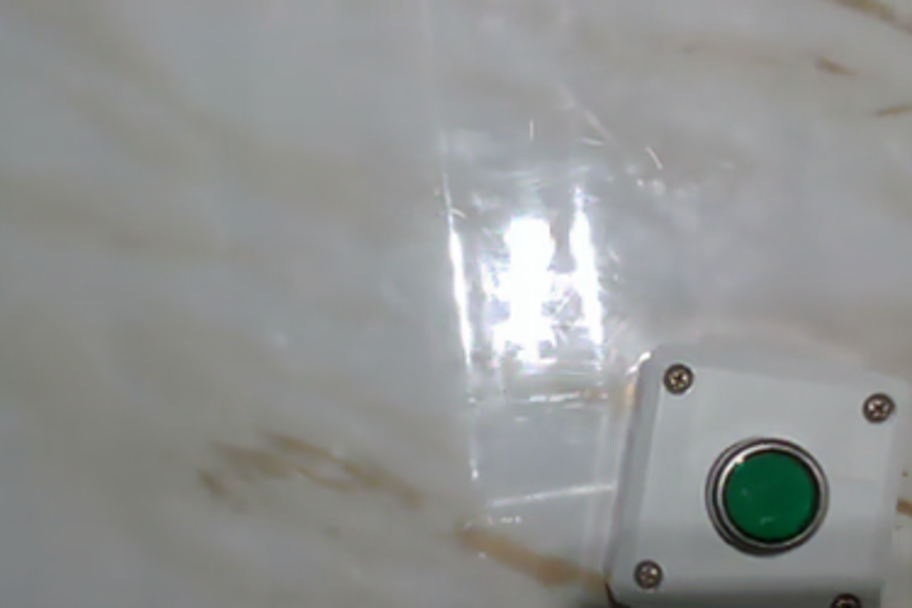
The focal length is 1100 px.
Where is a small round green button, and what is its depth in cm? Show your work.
Position in the image: (769, 485)
Edges: (737, 463), (804, 530)
Apparent span = √((804 − 737)² + (530 − 463)²) = 95 px
True span ≈ 2.4 cm
Distance from the camera = focal length × true span ÷ apparent span = 1100 × 2.4 ÷ 95 = 27.8 cm
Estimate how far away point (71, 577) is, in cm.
37.6
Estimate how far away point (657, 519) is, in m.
0.29
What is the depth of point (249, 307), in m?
0.37
